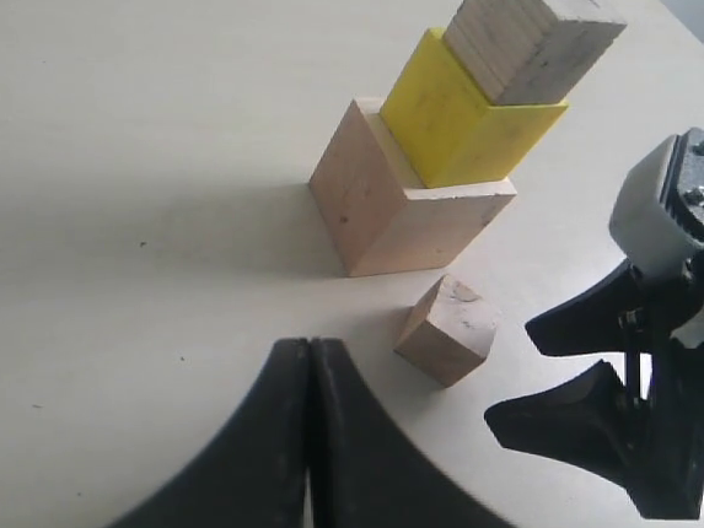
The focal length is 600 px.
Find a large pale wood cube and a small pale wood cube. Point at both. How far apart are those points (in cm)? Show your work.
Large pale wood cube: at (391, 225), depth ≈ 33.5 cm
Small pale wood cube: at (449, 333), depth ≈ 32.8 cm
Offset in the image plane ≈ 6.6 cm
Depth offset = 33.5 - 32.8 = 0.7 cm
Distance = √(offset in the image plane² + depth offset²) = √(6.6² + 0.7²) = 6.6 cm
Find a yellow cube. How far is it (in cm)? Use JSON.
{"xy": [460, 139], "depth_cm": 30.2}
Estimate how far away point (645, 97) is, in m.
0.689
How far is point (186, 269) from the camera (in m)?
0.336
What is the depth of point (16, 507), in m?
0.243
